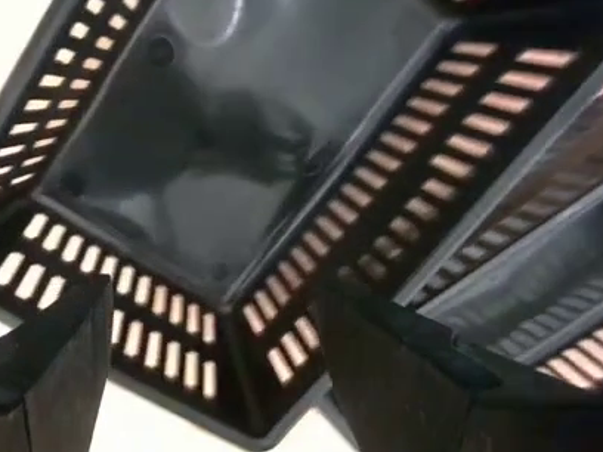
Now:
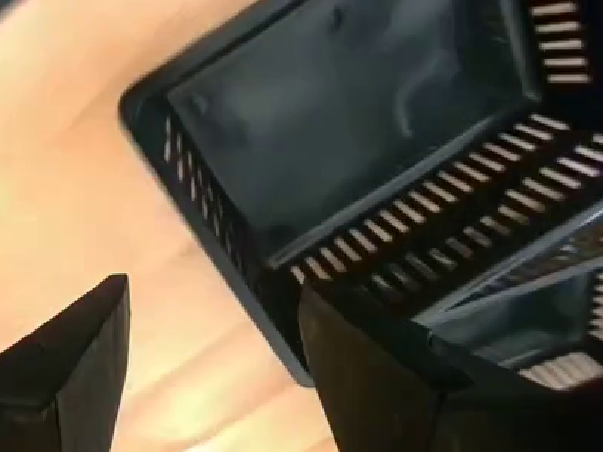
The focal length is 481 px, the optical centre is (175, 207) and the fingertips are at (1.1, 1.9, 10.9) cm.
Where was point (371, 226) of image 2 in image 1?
[296, 256]
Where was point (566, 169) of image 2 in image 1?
[493, 109]
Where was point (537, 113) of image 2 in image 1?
[459, 40]
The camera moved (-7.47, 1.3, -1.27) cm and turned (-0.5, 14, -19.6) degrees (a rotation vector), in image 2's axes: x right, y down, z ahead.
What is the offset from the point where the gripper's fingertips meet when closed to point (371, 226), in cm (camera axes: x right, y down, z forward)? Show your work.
In image 1: (296, 256)
Lens distortion: small
Corrected for the turn = (296, 256) rotated by (0.5, -14, 19.6) degrees = (156, 268)
Parallax in x = 156 − 371 = -215 px
Pixels from centre = 156 − 175 = -19 px
Depth = (focal length × move right − pixels from centre × move ahead) / parallax = (481 × (-7.47) − (-19) × (-1.27)) / (-215) = (-3593.07 − 24.13) / (-215) = -3617.2 / (-215) = 16.8 cm
Right of the camera = (x − centre x) × depth / focal length = (371 − 175) × 16.8 / 481 = 6.8 cm
Down from the camera = (y − centre y) × depth / focal length = (226 − 207) × 16.8 / 481 = 0.7 cm
From the fingertips = (right, down, depth) − fingertips = (6.8, 0.7, 16.8) − (1.1, 1.9, 10.9) = (5.7, -1.2, 5.9) cm
Would the fingertips close on that exact spot? no
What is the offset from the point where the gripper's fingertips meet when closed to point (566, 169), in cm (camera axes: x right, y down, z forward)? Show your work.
In image 1: (493, 109)
Lens distortion: small
Corrected for the turn = (493, 109) rotated by (0.5, -14, 19.6) degrees = (360, 197)
Parallax in x = 360 − 566 = -206 px
Pixels from centre = 360 − 175 = 185 px
Depth = (focal length × move right − pixels from centre × move ahead) / parallax = (481 × (-7.47) − 185 × (-1.27)) / (-206) = (-3593.07 − (-234.95)) / (-206) = -3358.12 / (-206) = 16.3 cm
Right of the camera ≈ 13.4 cm
Down from the camera ≈ -1.3 cm
From the fingertips = (right, down, depth) − fingertips = (13.4, -1.3, 16.3) − (1.1, 1.9, 10.9) = (12.3, -3.2, 5.4) cm
Would the fingertips close on that exact spot? no
